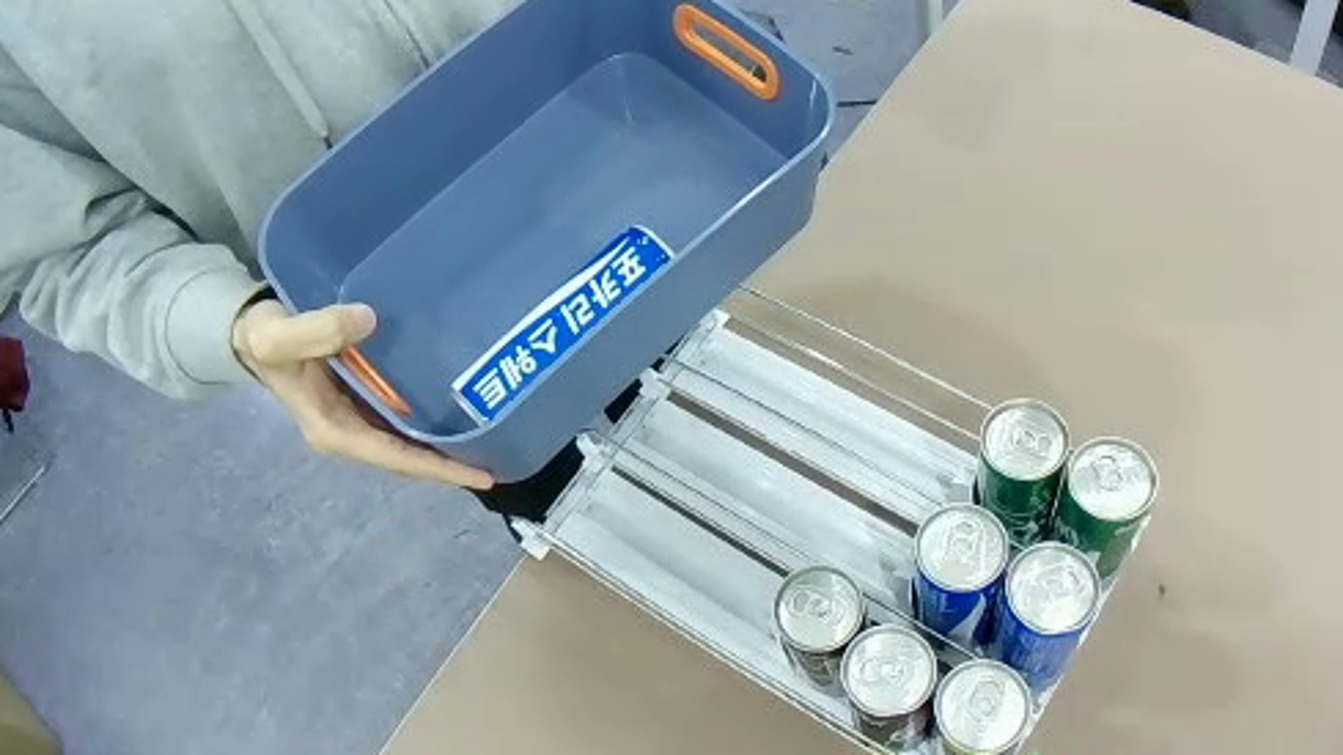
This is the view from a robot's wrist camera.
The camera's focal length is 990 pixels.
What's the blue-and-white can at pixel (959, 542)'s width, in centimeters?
Something like 4.6 centimeters.
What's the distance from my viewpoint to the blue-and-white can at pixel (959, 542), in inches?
I'd estimate 20.9 inches.
